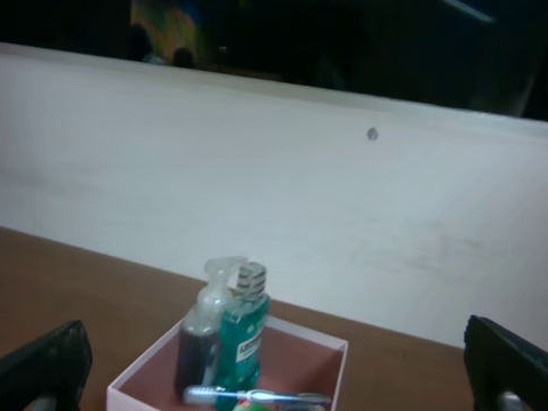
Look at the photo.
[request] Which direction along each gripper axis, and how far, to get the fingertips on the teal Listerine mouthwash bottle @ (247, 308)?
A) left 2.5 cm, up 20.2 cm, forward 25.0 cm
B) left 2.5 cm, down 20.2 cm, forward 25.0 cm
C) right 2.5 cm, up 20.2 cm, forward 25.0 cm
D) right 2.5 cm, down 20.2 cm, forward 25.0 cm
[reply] B)
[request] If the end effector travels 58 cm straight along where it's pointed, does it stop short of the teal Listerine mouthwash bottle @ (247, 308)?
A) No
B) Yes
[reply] A)
